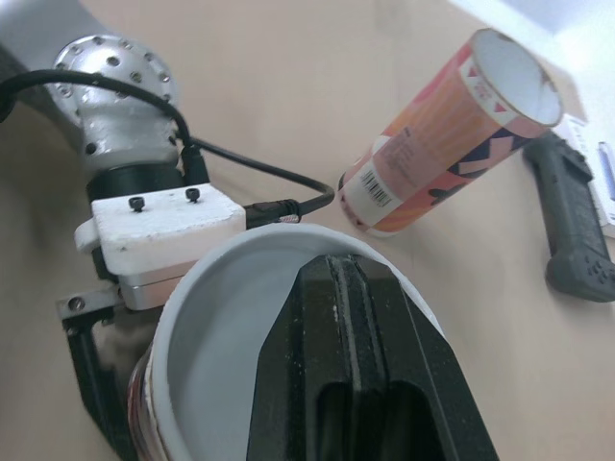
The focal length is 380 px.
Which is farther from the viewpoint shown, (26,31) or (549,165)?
(549,165)

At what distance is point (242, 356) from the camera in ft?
0.315

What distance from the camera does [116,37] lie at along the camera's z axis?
189 mm

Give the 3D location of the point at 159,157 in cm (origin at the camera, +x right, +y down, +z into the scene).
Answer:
(-7.6, -3.9, 19.0)

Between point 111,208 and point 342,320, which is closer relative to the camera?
point 342,320

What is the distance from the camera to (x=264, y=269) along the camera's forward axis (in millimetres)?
102

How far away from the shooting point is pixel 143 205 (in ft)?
0.480

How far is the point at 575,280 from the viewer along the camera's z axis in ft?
1.193

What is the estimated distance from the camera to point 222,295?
0.310 feet

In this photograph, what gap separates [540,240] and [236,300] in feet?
1.364

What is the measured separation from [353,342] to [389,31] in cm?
47.7

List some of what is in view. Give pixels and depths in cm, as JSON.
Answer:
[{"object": "white lid", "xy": [226, 336], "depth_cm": 9.5}]

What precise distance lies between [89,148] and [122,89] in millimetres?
32

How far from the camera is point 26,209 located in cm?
20.8

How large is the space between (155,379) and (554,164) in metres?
0.496

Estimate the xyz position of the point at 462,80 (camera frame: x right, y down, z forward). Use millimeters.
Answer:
(82, -82, 199)

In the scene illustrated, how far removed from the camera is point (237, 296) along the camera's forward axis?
9.8 centimetres

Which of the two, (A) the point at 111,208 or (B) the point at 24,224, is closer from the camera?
(A) the point at 111,208
